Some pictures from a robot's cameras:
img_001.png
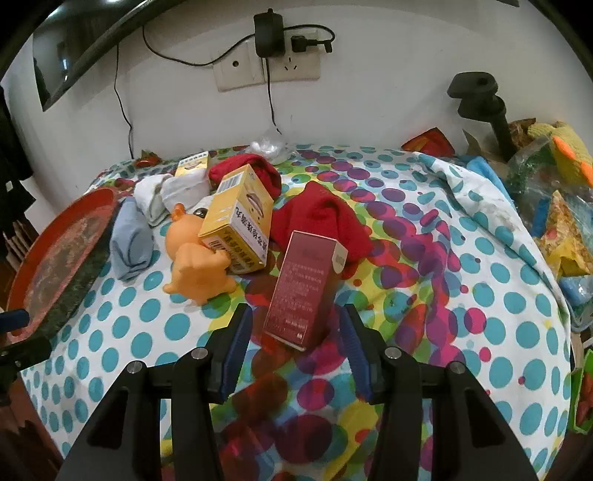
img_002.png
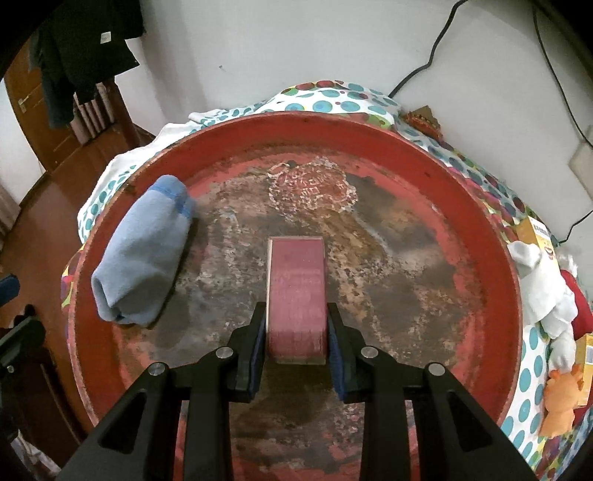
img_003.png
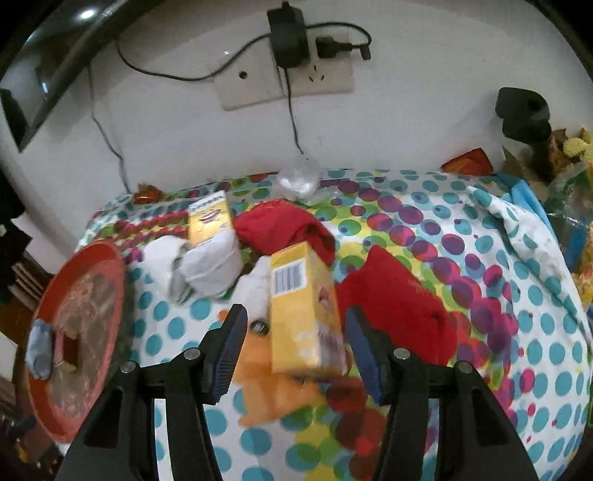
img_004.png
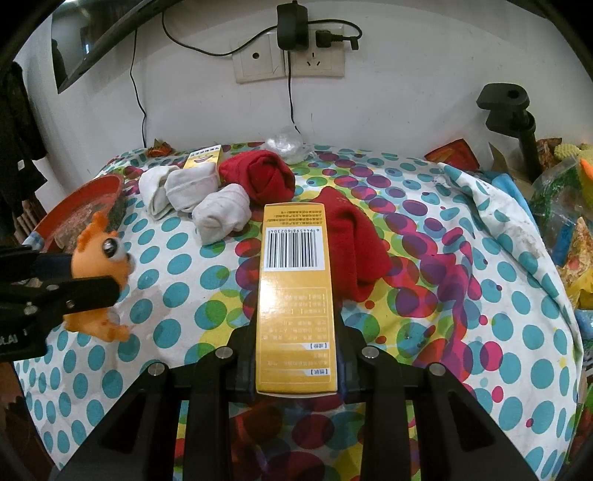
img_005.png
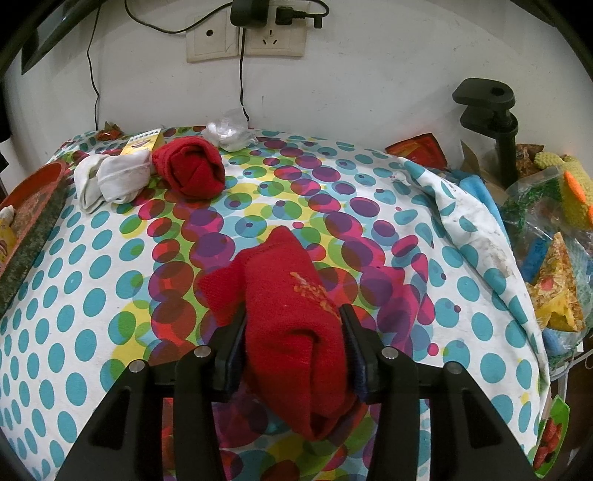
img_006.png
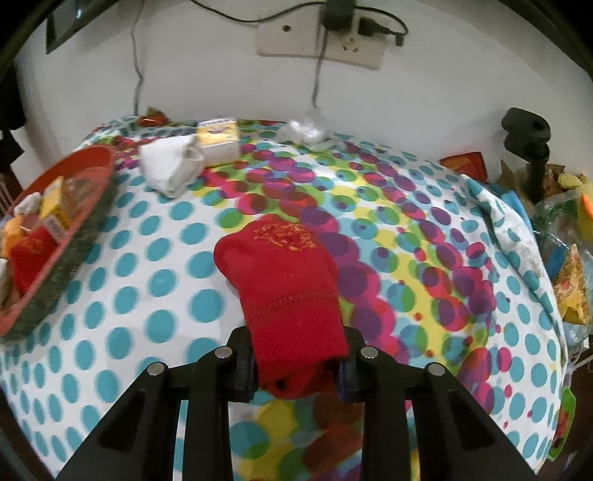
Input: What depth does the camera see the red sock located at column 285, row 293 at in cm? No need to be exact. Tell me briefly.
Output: 9 cm from the camera.
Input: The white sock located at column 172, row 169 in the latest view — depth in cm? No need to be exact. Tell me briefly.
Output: About 19 cm from the camera.
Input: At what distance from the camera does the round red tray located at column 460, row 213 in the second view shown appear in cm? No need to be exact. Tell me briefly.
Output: Roughly 17 cm.
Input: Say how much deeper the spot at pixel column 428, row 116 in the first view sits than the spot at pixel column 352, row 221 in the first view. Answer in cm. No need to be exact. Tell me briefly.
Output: About 12 cm.
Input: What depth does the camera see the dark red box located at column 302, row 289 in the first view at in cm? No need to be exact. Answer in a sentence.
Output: Its depth is about 12 cm.
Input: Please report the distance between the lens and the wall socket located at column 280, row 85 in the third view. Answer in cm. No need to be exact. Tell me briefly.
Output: About 22 cm.
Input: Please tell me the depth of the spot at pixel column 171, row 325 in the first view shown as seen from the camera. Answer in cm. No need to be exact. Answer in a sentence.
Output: Its depth is about 16 cm.
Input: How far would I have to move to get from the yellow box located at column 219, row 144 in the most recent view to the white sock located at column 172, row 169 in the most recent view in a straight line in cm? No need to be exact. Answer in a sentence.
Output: That's roughly 6 cm.
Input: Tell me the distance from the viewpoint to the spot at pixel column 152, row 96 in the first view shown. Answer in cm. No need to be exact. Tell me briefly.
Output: 31 cm.
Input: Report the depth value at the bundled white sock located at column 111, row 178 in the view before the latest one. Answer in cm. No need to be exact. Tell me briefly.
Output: About 15 cm.
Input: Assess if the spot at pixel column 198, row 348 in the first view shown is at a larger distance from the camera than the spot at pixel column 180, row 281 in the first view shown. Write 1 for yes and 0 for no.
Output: 0
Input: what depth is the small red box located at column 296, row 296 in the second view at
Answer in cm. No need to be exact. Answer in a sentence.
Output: The depth is 11 cm.
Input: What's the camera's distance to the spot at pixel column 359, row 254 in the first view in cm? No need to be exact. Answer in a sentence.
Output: That's 16 cm.
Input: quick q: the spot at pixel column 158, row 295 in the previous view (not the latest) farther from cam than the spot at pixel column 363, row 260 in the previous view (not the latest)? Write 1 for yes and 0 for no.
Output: 0
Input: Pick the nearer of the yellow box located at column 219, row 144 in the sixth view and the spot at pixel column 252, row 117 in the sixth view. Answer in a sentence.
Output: The closer one is the yellow box located at column 219, row 144 in the sixth view.
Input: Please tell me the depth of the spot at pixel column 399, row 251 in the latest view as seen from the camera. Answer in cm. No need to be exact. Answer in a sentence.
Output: I'd say 18 cm.
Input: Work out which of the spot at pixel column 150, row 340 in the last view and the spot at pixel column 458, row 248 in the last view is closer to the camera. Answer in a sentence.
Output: The spot at pixel column 150, row 340 in the last view is closer to the camera.
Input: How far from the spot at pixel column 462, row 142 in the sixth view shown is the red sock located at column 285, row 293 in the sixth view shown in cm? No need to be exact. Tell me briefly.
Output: Roughly 35 cm in a straight line.
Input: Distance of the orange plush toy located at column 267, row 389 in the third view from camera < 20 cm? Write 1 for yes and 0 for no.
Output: 1
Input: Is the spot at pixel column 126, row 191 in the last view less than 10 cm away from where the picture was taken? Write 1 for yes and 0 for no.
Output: 0
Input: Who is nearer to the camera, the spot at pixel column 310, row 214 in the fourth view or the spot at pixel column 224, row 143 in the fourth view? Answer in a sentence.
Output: The spot at pixel column 310, row 214 in the fourth view is in front.
